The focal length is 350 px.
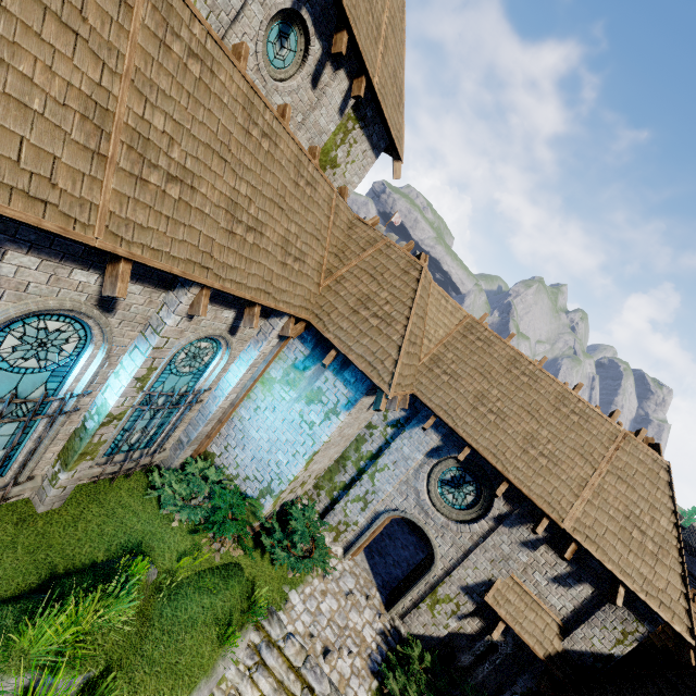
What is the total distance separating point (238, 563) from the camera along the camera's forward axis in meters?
9.34

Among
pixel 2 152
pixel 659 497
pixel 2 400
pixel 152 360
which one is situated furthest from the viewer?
pixel 659 497

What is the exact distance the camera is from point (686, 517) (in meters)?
76.9

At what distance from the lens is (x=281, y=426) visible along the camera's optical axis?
9906mm

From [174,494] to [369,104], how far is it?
41.8 feet

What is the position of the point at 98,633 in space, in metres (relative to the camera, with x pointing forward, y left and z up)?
(5.91, 4.24, -4.85)

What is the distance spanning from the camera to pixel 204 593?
7.98 meters

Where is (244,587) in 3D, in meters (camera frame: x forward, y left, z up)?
(8.68, 2.59, -5.98)

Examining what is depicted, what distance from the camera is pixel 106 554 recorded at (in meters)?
7.21

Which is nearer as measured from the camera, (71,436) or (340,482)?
(71,436)

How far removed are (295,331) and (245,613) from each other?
695 centimetres

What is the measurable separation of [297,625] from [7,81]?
11558 mm

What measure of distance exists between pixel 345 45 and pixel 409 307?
6.39m

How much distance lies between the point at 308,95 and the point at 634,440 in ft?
44.5

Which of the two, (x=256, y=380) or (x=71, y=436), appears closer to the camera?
(x=71, y=436)

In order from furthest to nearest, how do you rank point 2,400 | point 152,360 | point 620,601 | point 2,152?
point 620,601 → point 152,360 → point 2,400 → point 2,152

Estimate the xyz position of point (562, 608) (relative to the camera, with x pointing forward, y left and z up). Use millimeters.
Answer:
(9609, -5931, -7192)

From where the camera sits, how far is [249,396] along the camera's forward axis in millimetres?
10391

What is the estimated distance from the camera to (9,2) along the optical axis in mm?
3295

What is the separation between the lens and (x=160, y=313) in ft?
20.3

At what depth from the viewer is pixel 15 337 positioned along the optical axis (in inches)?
194

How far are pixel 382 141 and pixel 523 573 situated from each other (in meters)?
14.5

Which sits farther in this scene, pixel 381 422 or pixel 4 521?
pixel 381 422
